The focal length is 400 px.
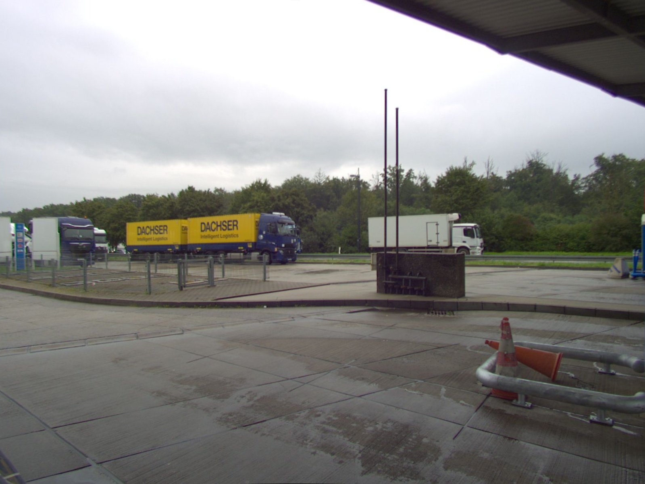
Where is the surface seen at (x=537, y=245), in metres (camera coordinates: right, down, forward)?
(21.24, 0.31, 41.38)

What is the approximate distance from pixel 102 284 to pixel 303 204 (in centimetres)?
4127

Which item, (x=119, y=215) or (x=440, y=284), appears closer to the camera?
(x=440, y=284)

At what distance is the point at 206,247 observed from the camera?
34.0 m

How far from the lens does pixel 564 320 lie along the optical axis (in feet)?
25.7

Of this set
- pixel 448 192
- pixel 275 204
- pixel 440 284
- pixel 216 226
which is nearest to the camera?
pixel 440 284

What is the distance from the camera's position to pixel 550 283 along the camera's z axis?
15.1 meters

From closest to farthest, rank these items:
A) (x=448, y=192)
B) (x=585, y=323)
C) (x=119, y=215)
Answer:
(x=585, y=323) < (x=448, y=192) < (x=119, y=215)

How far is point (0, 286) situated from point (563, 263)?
94.7 feet

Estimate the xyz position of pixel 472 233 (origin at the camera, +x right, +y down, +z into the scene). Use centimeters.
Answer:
(1268, -71, 3499)

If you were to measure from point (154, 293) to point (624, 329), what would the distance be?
10.6m

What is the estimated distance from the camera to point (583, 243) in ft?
128

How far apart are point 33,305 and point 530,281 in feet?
54.7

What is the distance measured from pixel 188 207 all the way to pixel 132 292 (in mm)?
50511

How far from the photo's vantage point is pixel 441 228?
36323mm

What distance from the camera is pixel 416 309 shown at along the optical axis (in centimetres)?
939

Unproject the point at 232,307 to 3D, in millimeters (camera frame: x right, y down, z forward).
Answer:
(-2133, 1500, 9366)

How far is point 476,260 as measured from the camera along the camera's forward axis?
28709 millimetres

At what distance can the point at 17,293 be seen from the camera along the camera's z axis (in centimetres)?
1334

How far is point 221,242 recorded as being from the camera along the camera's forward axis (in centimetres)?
3308

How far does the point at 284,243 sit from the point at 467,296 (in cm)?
2141

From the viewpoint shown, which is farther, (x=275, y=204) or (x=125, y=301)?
(x=275, y=204)

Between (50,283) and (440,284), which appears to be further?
(50,283)
